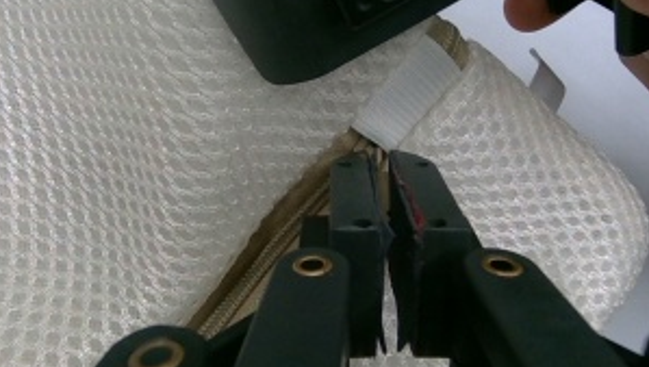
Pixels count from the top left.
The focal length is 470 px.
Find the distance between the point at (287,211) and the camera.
14.0 centimetres.
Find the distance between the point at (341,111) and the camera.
13.9 centimetres.
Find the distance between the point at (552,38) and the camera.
23.3 centimetres.
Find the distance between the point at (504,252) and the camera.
7.2 centimetres.
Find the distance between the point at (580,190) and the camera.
14.5 centimetres.
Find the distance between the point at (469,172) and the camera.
13.6 centimetres.
